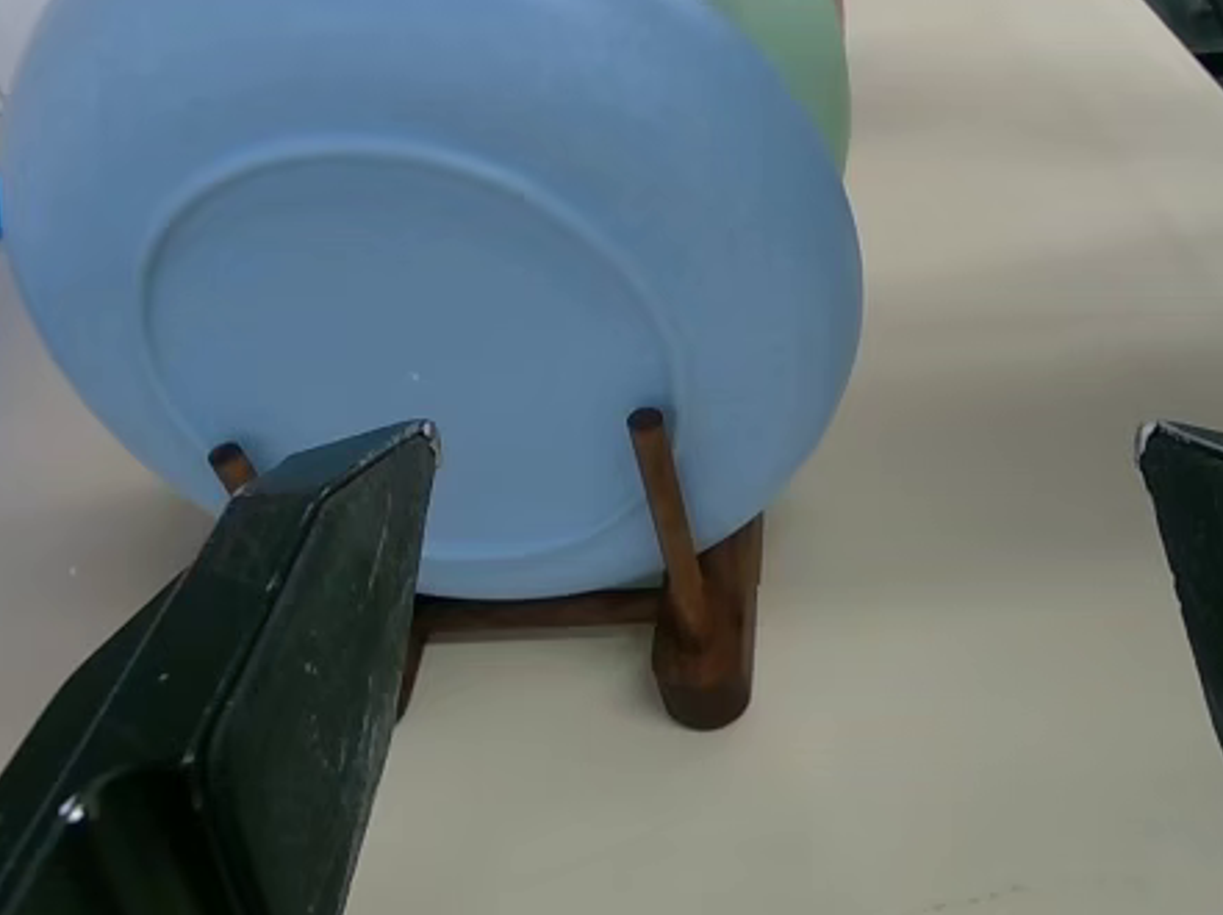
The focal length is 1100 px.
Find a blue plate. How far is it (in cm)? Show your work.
Pixel: (422, 239)
Endpoints: (21, 69), (844, 387)
Apparent size = sqrt((844 - 21)^2 + (387 - 69)^2) = 882 px
Physical size ≈ 17.4 cm
Depth = focal length * physical size / apparent size = 1100 * 17.4 / 882 = 21.7 cm
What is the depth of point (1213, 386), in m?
0.343
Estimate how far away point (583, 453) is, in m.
0.244
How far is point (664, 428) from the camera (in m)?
0.232
